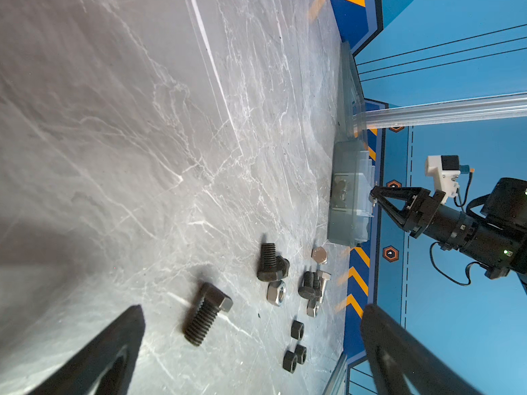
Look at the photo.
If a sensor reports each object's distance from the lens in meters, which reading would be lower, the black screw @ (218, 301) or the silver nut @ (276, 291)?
the black screw
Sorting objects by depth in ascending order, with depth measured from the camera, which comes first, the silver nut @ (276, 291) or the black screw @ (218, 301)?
the black screw
